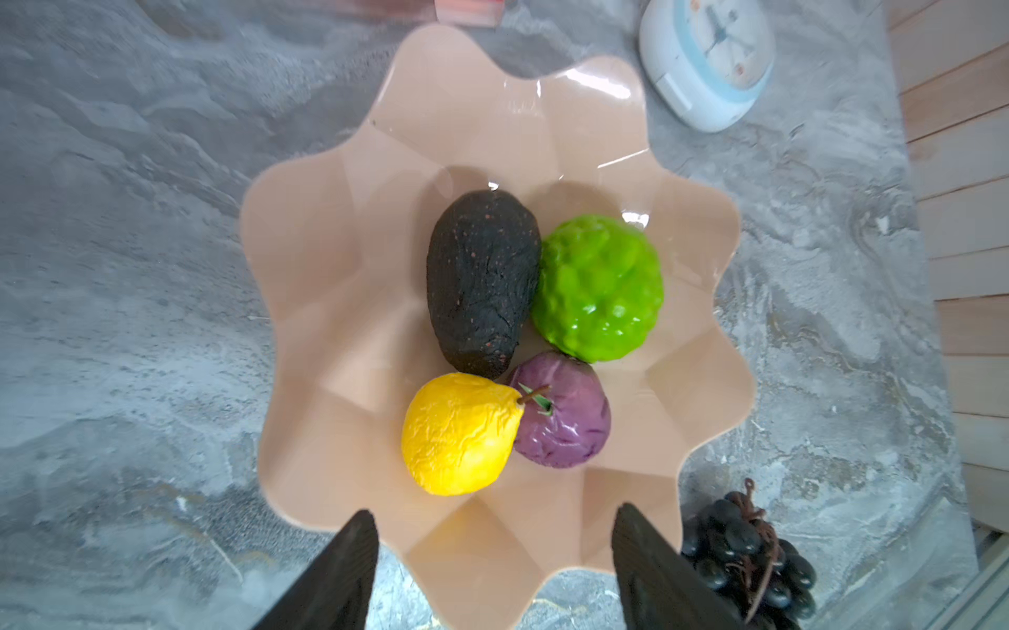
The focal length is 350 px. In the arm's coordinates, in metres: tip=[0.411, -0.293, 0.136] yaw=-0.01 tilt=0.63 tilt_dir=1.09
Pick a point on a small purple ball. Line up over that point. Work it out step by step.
Small purple ball: pixel (562, 438)
Going straight down, the gripper lands at: (450, 470)
Error right in the image ≈ 0.054 m
Error up in the image ≈ 0.007 m
Image right, in the arm's axes = (cos(yaw), sin(yaw)) = (cos(-0.01), sin(-0.01)) = (1.000, -0.010)
Image up, in the arm's axes = (-sin(yaw), cos(yaw)) = (0.010, 1.000)
Move = error right × image right + error up × image up = 0.054 × (1.000, -0.010) + 0.007 × (0.010, 1.000) = (0.054, 0.006) m
Goal = tip + move = (0.411, -0.293) + (0.054, 0.006) = (0.465, -0.287) m
Length of the move = √(0.054² + 0.006²) = 0.054 m
Lined up before the move (within 0.02 m)? 0.054 ≥ 0.02, so no
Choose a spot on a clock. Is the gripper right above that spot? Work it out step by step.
Clock: pixel (706, 42)
Going straight down, the gripper lands at: (450, 470)
Error right in the image ≈ 0.187 m
Error up in the image ≈ 0.249 m
Image right, in the arm's axes = (cos(yaw), sin(yaw)) = (cos(-0.01), sin(-0.01)) = (1.000, -0.010)
Image up, in the arm's axes = (-sin(yaw), cos(yaw)) = (0.010, 1.000)
Move = error right × image right + error up × image up = 0.187 × (1.000, -0.010) + 0.249 × (0.010, 1.000) = (0.189, 0.247) m
Goal = tip + move = (0.411, -0.293) + (0.189, 0.247) = (0.600, -0.046) m
Length of the move = √(0.189² + 0.247²) = 0.311 m
Lined up (within 0.02 m)? 0.311 ≥ 0.02, so no
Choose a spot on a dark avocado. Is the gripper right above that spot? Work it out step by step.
Dark avocado: pixel (485, 237)
Going straight down, the gripper lands at: (450, 470)
Error right in the image ≈ 0.015 m
Error up in the image ≈ 0.092 m
Image right, in the arm's axes = (cos(yaw), sin(yaw)) = (cos(-0.01), sin(-0.01)) = (1.000, -0.010)
Image up, in the arm's axes = (-sin(yaw), cos(yaw)) = (0.010, 1.000)
Move = error right × image right + error up × image up = 0.015 × (1.000, -0.010) + 0.092 × (0.010, 1.000) = (0.016, 0.092) m
Goal = tip + move = (0.411, -0.293) + (0.016, 0.092) = (0.427, -0.201) m
Length of the move = √(0.016² + 0.092²) = 0.093 m
Lined up (within 0.02 m)? 0.093 ≥ 0.02, so no
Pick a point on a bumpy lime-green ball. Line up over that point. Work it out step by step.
Bumpy lime-green ball: pixel (597, 300)
Going straight down, the gripper lands at: (450, 470)
Error right in the image ≈ 0.065 m
Error up in the image ≈ 0.067 m
Image right, in the arm's axes = (cos(yaw), sin(yaw)) = (cos(-0.01), sin(-0.01)) = (1.000, -0.010)
Image up, in the arm's axes = (-sin(yaw), cos(yaw)) = (0.010, 1.000)
Move = error right × image right + error up × image up = 0.065 × (1.000, -0.010) + 0.067 × (0.010, 1.000) = (0.066, 0.066) m
Goal = tip + move = (0.411, -0.293) + (0.066, 0.066) = (0.477, -0.227) m
Length of the move = √(0.066² + 0.066²) = 0.093 m
Lined up before the move (within 0.02 m)? 0.093 ≥ 0.02, so no
